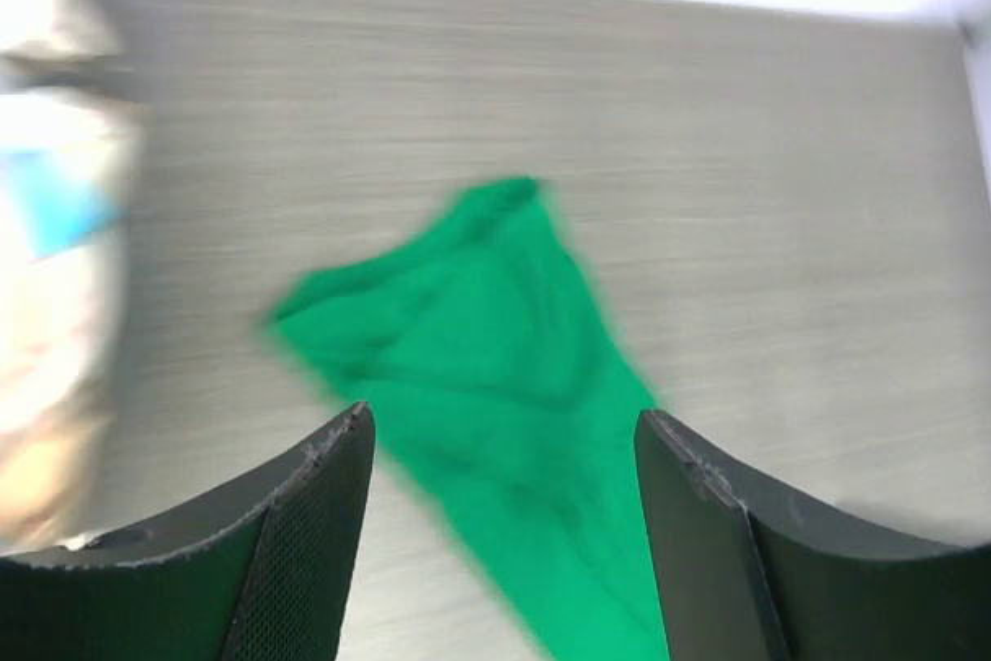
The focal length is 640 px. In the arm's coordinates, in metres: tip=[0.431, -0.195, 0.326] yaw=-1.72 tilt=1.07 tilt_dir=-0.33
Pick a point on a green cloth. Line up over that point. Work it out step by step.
Green cloth: at (469, 332)
Going straight down, the gripper lands at: (372, 435)
Offset right in the picture ≈ 0.065 m
Offset up in the picture ≈ 0.072 m
Picture right, in the arm's axes = (cos(yaw), sin(yaw)) = (cos(-1.72), sin(-1.72)) = (-0.149, -0.989)
Picture up, in the arm's axes = (-sin(yaw), cos(yaw)) = (0.989, -0.149)
Move = offset right * picture right + offset up * picture up = 0.065 * (-0.149, -0.989) + 0.072 * (0.989, -0.149) = (0.062, -0.075) m
New position = tip + move = (0.431, -0.195) + (0.062, -0.075) = (0.493, -0.270) m
Length of the move = sqrt(0.062^2 + (-0.075)^2) = 0.097 m
Lined up to begin with (within 0.02 m)? 0.097 >= 0.02, so no
